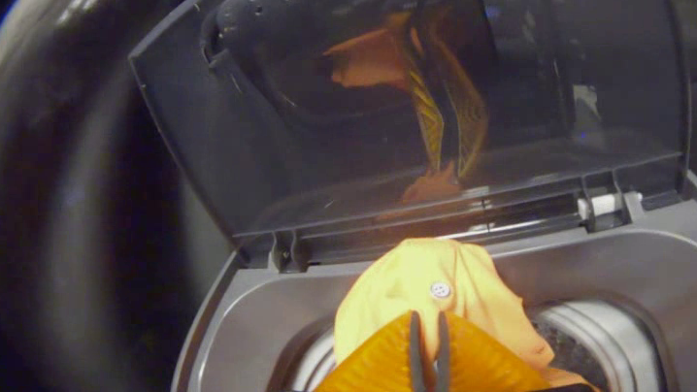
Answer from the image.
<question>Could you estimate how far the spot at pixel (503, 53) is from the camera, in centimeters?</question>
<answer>around 21.5 centimeters</answer>
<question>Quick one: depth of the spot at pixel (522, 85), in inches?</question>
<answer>around 8.7 inches</answer>
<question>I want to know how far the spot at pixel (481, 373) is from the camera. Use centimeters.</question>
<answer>around 8.4 centimeters</answer>
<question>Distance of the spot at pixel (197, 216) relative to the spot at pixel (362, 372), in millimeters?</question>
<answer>around 382 millimeters</answer>
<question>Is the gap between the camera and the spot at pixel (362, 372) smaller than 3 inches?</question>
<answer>no</answer>
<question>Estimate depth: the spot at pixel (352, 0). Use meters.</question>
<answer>around 0.224 meters</answer>
